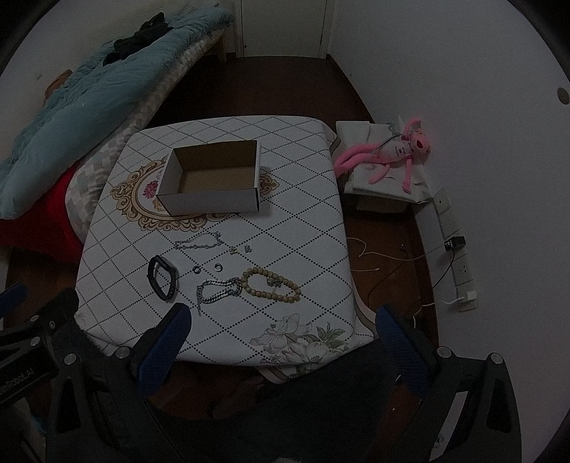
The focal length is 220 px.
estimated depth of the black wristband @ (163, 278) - 13 inches.
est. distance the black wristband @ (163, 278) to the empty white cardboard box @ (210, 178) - 8 inches.
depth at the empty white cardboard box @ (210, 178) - 16 inches.
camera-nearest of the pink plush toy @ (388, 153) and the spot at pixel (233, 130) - The spot at pixel (233, 130).
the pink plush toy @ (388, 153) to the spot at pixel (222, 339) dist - 33 inches.
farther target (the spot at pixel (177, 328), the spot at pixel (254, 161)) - The spot at pixel (254, 161).
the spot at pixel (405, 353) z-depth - 3 inches.
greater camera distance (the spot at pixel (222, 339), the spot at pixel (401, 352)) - The spot at pixel (222, 339).
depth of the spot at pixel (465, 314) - 20 inches.
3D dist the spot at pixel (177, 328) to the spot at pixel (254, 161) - 15 inches.
